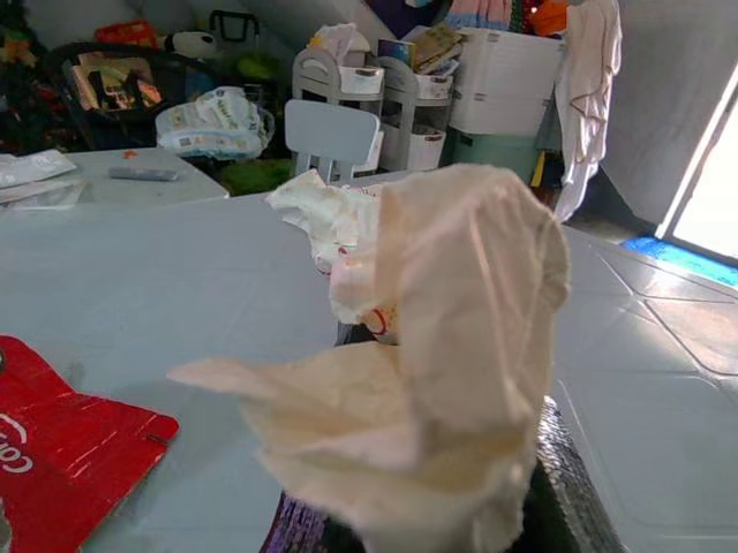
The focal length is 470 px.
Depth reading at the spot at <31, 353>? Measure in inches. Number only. 9.7
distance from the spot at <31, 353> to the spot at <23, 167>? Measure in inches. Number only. 47.2
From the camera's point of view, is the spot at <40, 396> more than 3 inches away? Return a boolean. true
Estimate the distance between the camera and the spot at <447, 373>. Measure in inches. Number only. 2.6
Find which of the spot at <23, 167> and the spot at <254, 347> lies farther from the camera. spot at <23, 167>
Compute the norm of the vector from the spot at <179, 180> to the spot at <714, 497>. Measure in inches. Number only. 52.0
